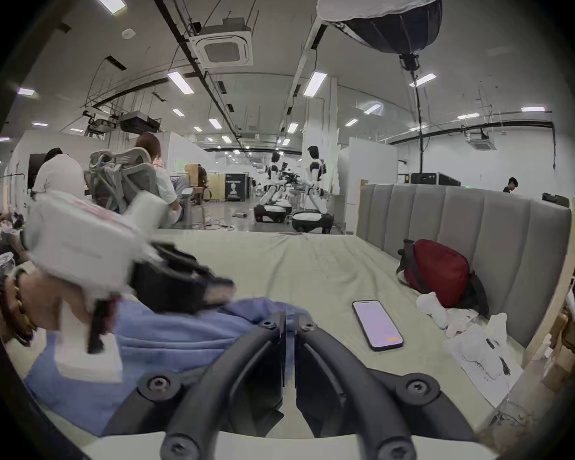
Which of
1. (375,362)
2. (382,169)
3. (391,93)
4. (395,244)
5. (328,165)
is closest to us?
(375,362)

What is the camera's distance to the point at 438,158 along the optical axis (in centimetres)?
444.2

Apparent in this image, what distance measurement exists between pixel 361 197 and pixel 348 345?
0.95 meters

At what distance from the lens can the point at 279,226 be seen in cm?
348.4

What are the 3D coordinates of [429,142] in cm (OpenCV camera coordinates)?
(526.9, -332.8, 477.2)

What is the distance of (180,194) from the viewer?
3.976 feet

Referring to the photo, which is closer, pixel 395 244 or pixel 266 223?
pixel 395 244

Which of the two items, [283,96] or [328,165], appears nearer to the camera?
[328,165]

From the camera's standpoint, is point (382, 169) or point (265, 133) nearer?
point (382, 169)

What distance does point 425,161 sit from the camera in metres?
5.05

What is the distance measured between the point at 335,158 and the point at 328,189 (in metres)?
0.76

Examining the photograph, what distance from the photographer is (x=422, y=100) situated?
161.99 inches

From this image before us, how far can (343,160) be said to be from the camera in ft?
10.88

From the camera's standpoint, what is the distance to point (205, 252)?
27.34 inches

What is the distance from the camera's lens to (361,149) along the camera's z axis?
277.5 cm

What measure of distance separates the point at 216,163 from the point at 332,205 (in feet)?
19.03

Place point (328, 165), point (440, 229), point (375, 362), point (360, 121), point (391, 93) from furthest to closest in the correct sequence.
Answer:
point (360, 121) > point (391, 93) > point (328, 165) > point (440, 229) > point (375, 362)

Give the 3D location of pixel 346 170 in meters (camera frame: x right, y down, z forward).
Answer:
(1.082, -1.113, 3.072)

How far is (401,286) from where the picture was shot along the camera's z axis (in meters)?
0.48

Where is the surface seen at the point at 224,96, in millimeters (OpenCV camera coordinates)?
(-2544, -5359, 5603)

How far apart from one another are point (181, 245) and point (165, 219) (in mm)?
548

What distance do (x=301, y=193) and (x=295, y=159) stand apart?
11.977ft

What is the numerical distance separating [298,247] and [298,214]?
229.6 centimetres
